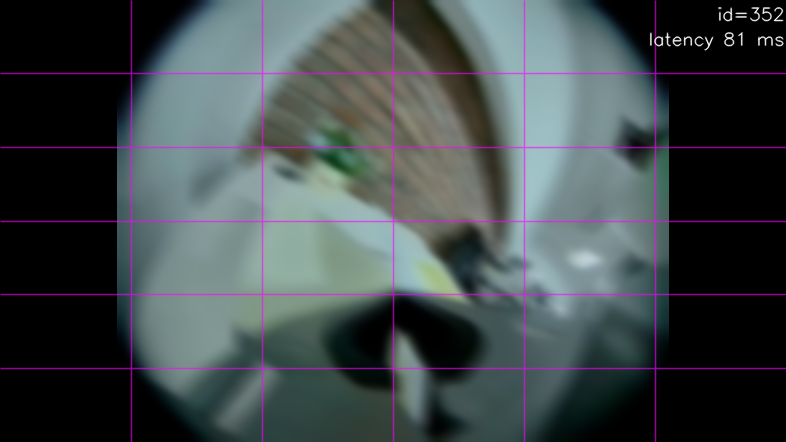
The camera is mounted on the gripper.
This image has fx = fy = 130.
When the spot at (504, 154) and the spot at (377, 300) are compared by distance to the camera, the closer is the spot at (377, 300).
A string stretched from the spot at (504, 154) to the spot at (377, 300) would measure 0.85 m.
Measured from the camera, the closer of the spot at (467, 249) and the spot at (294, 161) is the spot at (294, 161).
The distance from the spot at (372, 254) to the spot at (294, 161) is 0.37 m.
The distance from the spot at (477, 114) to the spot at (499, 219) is 1.18 m.
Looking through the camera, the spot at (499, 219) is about 1.20 m away.
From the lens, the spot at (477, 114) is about 0.41 m away.
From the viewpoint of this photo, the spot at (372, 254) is 0.31 m away.
